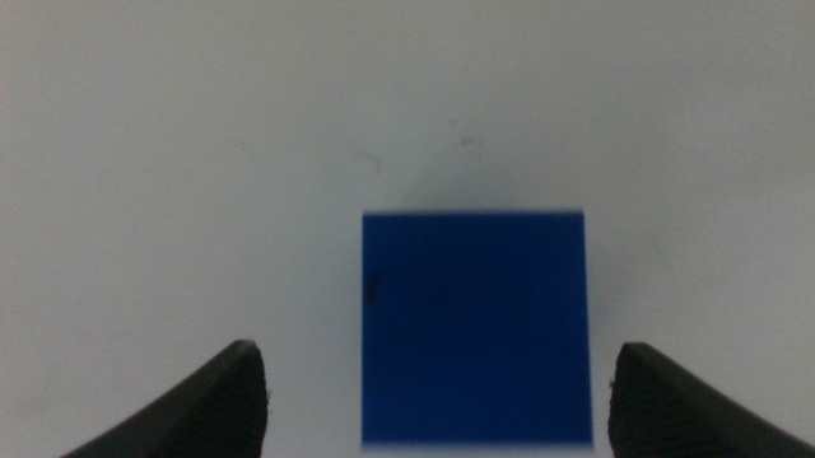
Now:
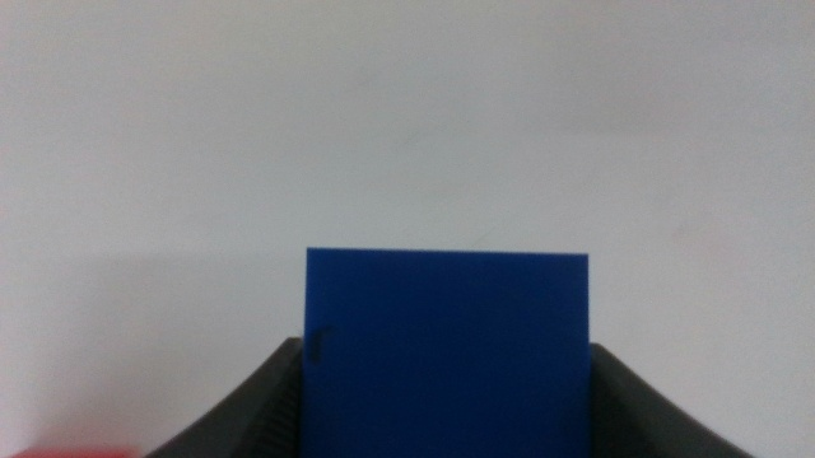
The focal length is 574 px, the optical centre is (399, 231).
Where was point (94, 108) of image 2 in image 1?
out of view
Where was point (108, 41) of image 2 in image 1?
out of view
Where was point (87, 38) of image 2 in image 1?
out of view
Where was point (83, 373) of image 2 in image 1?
out of view
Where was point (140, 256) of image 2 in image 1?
out of view
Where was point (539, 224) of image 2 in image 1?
out of view
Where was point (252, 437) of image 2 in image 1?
on the gripper
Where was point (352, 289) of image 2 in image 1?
moved
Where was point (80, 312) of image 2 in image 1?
out of view
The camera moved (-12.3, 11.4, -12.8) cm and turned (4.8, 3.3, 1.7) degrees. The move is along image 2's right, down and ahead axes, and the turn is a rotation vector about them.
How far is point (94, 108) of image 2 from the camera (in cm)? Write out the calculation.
Match in image 1: out of view, so can't triangulate
Depth ~ 28.9 cm
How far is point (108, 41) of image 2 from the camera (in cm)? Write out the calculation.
Match in image 1: out of view, so can't triangulate
Depth ~ 29.5 cm
